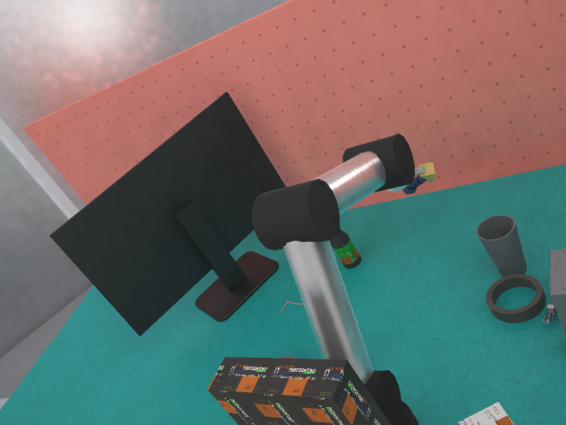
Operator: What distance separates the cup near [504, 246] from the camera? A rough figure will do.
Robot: about 1.0m
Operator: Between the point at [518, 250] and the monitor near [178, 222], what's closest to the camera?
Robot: the point at [518, 250]
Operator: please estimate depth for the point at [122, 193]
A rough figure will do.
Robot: about 1.3m
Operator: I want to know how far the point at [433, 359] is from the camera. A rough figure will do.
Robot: about 1.0m
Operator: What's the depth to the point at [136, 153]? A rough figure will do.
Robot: about 1.8m
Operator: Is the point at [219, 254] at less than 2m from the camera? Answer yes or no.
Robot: yes
